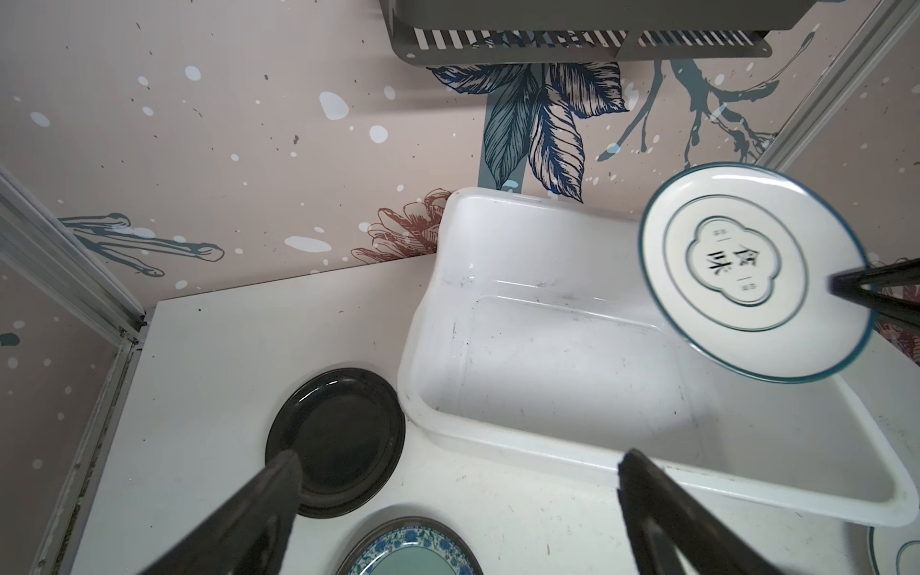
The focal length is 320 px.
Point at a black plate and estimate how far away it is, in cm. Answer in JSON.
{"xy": [340, 422], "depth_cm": 38.3}
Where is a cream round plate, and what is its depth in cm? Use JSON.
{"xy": [745, 244], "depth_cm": 28.2}
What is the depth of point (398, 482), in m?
0.358
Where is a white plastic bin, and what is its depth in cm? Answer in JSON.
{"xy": [551, 374], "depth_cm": 44.3}
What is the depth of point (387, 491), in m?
0.352
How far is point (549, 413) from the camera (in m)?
0.409
